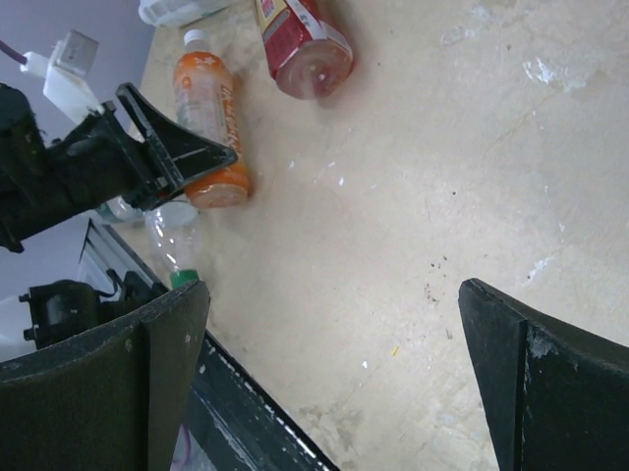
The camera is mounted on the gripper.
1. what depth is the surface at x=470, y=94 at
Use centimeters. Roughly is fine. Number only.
31
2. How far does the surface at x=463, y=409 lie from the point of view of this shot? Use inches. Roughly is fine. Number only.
12
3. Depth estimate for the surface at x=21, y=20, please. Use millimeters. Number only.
591
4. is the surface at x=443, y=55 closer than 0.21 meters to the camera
no
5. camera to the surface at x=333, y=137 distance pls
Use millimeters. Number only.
406
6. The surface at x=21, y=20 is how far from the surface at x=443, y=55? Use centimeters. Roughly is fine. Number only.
58
